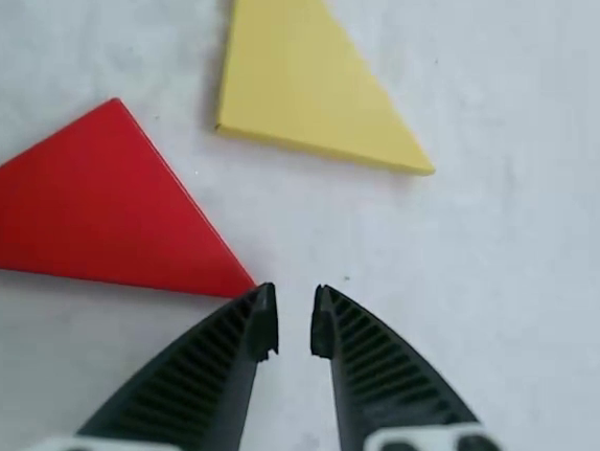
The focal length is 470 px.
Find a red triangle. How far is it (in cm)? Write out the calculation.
Pixel: (89, 205)
Endpoints: (105, 281), (128, 111)
Size in the image = √((128 - 105)² + (281 - 111)²) = 172 px
True size ≈ 4.5 cm
Distance from the camera = focal length · true size / size in the image = 470 · 4.5 / 172 = 12.3 cm
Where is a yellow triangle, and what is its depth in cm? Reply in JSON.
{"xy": [300, 90], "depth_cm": 14.0}
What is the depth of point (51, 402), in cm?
13.1
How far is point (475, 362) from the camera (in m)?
0.164
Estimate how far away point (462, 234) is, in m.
0.164
